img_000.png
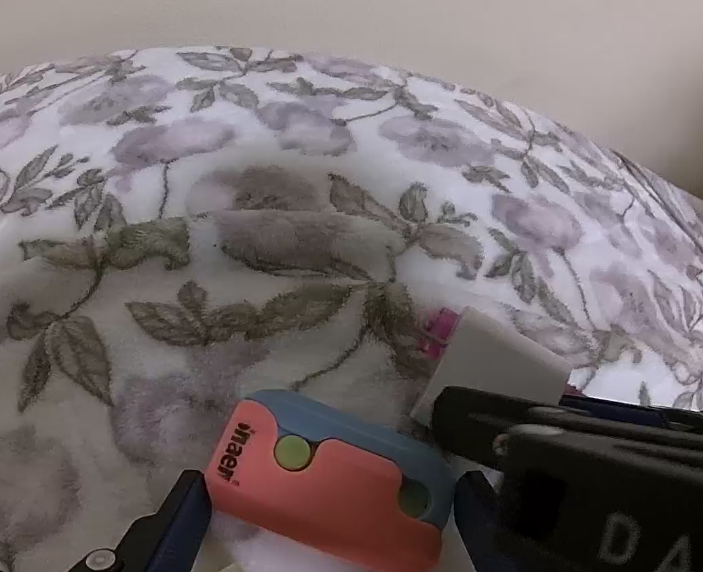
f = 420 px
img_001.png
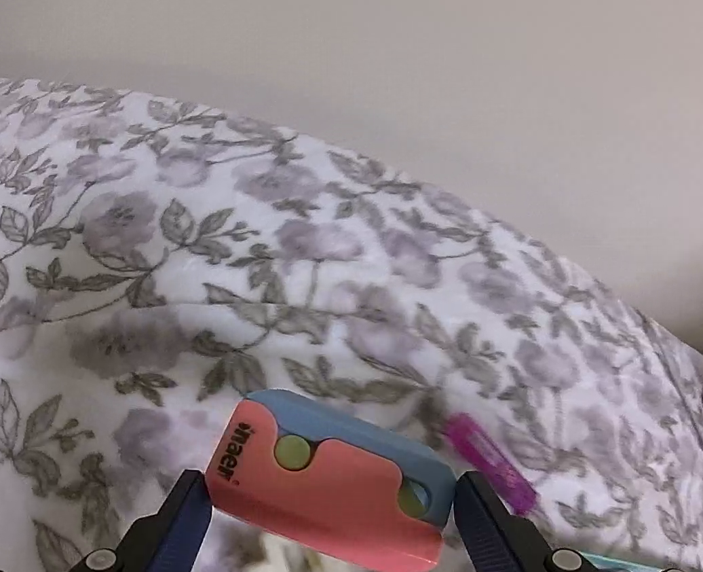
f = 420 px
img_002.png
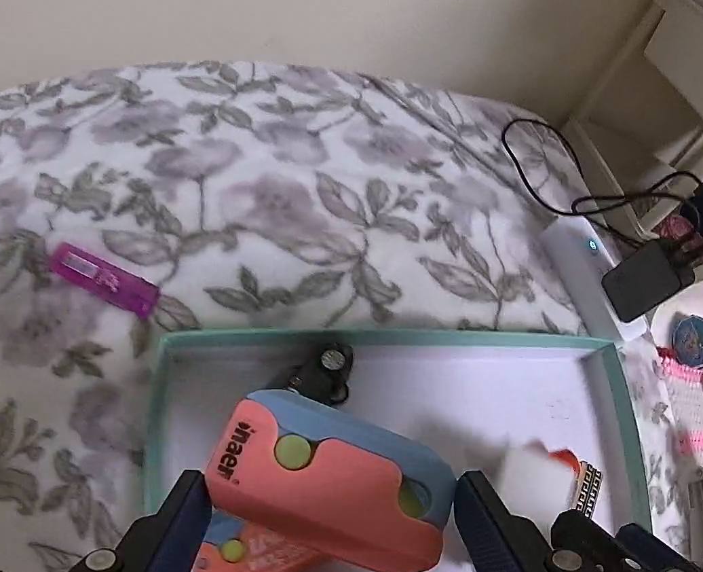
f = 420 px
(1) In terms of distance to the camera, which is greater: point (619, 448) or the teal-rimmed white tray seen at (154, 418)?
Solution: Point (619, 448).
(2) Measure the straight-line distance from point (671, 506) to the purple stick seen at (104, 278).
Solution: 44.9 cm.
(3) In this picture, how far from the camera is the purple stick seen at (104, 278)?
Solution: 20.8 cm.
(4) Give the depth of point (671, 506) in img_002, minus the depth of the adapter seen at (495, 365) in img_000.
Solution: 10.9 cm.
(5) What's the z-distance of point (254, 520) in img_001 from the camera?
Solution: 9.6 cm.
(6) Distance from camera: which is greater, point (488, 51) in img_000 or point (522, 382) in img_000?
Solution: Point (488, 51) in img_000.
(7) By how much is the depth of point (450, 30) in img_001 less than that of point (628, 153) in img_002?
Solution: 23.1 cm.
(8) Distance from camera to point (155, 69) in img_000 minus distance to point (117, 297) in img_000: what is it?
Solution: 11.2 cm.
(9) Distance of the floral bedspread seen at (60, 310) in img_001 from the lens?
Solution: 22.7 cm.
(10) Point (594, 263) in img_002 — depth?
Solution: 29.9 cm.
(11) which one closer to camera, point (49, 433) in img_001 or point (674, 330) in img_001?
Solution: Point (49, 433) in img_001.
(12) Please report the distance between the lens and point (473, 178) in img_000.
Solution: 23.6 cm.
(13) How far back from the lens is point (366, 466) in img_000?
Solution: 10.7 cm.
